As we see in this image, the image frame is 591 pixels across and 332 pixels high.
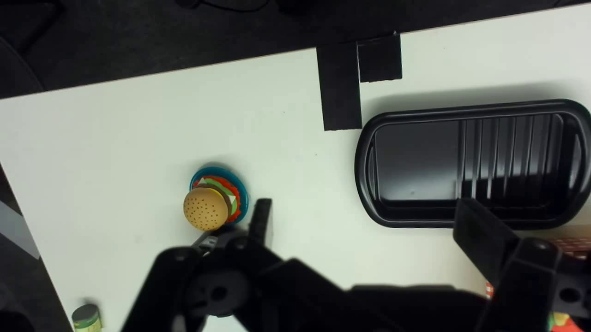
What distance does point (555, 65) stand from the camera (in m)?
0.371

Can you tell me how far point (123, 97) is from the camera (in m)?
0.519

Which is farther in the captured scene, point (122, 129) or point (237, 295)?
point (122, 129)

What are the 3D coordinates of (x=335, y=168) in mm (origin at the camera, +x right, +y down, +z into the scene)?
(53, 0, 471)

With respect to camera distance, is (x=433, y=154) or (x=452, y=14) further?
(x=452, y=14)

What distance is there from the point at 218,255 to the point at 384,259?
1.398 ft

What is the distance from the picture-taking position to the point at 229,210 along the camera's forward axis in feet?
1.580

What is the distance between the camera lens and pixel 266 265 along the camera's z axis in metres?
0.100

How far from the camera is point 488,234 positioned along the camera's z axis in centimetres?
13.2

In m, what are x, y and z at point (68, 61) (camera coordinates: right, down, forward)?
(-1.062, -0.495, 1.570)

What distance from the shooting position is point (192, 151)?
520mm

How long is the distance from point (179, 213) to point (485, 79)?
48.5 cm

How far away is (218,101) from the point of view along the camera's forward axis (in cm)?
48.2

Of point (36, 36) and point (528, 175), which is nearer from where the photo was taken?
point (528, 175)

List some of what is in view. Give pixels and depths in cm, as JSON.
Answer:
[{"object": "black ridged tray", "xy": [415, 162], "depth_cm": 43.9}, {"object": "basket", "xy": [575, 245], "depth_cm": 34.3}]

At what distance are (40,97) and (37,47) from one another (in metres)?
1.370

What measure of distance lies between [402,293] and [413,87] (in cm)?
36.2

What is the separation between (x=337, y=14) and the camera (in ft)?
3.884
